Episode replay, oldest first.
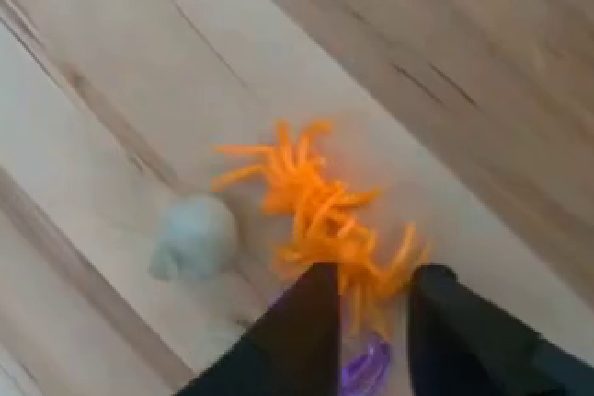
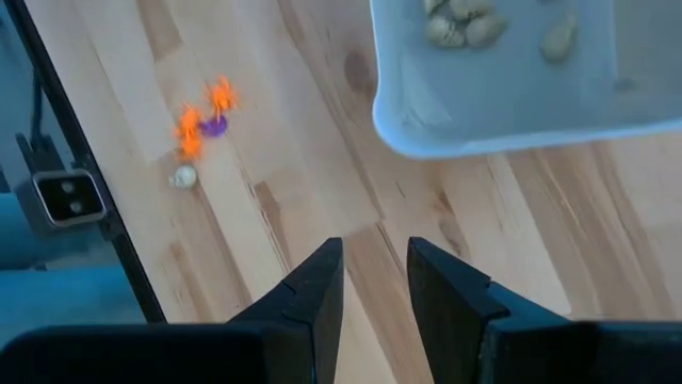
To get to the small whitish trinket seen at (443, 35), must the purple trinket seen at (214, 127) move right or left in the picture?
right
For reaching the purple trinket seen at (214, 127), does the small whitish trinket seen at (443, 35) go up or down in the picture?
down
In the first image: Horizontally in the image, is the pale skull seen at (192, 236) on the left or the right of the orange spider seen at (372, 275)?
left
